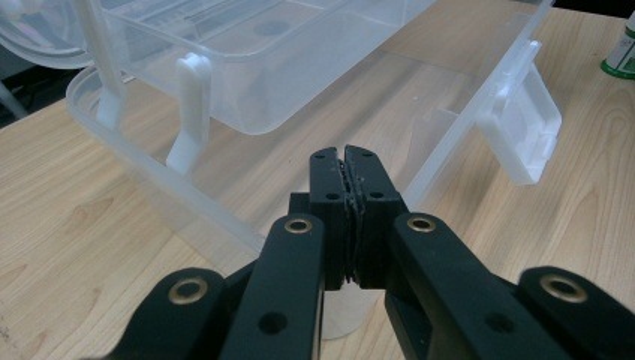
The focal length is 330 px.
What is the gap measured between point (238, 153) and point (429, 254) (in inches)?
9.30

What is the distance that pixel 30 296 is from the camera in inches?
7.99

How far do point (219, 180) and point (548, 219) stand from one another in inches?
9.54

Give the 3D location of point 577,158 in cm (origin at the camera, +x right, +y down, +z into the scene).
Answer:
(20.8, -1.8, 25.8)

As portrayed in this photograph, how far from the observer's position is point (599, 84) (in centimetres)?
32.3

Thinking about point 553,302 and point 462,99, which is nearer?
point 553,302

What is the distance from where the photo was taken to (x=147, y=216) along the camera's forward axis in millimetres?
240

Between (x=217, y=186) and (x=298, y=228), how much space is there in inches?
7.56

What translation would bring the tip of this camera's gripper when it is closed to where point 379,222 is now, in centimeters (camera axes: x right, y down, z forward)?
(0.6, 0.9, -2.6)

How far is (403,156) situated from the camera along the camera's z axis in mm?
268

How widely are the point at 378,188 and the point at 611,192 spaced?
0.799 feet

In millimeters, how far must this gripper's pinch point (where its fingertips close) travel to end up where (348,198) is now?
20

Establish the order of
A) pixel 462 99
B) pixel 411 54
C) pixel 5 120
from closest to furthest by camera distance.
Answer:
pixel 462 99 → pixel 411 54 → pixel 5 120

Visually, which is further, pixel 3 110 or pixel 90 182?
pixel 3 110

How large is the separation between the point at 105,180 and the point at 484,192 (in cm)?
30.1

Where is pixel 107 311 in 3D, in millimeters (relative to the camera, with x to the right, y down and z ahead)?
(-127, 79, 194)

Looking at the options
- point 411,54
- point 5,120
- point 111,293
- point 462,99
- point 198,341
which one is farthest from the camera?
point 5,120

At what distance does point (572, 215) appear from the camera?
223mm

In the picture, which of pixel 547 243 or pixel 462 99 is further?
pixel 462 99

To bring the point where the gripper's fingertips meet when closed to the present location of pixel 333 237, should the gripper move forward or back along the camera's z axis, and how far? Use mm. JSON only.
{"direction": "back", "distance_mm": 25}

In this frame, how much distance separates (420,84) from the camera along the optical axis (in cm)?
33.6

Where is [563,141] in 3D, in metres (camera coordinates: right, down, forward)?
(0.208, -0.032, 0.272)

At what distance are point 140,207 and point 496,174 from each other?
0.275 m

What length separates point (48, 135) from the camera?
312mm

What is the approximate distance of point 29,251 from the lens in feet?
0.739

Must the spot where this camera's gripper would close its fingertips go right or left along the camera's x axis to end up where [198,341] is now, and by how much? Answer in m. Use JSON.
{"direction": "left", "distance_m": 0.028}

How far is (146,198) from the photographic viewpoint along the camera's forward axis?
250mm
